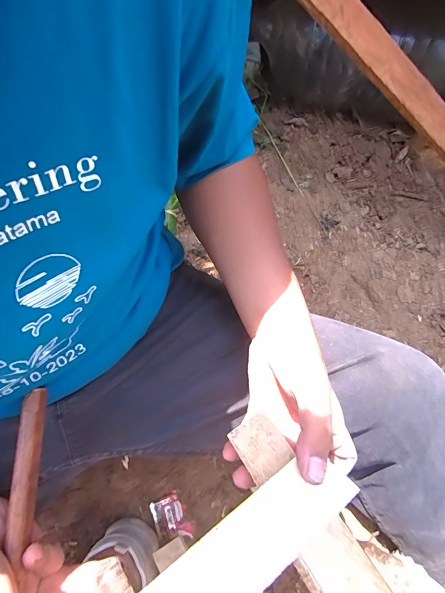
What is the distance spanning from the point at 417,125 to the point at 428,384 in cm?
39.5

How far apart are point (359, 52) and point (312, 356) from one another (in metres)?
0.44

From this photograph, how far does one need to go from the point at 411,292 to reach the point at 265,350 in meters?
0.51

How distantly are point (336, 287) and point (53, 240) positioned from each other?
21.85 inches

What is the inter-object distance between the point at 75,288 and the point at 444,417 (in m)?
0.41

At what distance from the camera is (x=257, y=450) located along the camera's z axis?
0.28 meters

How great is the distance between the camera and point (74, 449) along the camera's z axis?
320 mm

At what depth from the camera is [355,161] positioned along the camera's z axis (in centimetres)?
73.8

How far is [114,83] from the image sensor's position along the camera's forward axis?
177mm

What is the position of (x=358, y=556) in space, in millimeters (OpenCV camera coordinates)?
(95, 183, 240)

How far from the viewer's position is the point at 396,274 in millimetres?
692

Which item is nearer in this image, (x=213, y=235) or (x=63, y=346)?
(x=63, y=346)

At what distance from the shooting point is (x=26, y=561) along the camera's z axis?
23.4 cm

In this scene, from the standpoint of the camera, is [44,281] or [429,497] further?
[429,497]

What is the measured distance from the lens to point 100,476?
48.9cm

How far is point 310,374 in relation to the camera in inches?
10.33

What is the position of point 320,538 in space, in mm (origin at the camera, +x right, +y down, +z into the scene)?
(70, 173, 245)

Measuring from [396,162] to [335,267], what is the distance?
12.02 inches

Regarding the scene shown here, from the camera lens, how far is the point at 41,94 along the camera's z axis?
0.16m

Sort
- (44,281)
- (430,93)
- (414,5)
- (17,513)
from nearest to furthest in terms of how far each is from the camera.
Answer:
(44,281) → (17,513) → (430,93) → (414,5)

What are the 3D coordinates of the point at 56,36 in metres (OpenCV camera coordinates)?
(-0.074, -0.116, 0.153)

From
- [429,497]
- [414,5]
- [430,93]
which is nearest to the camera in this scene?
[429,497]
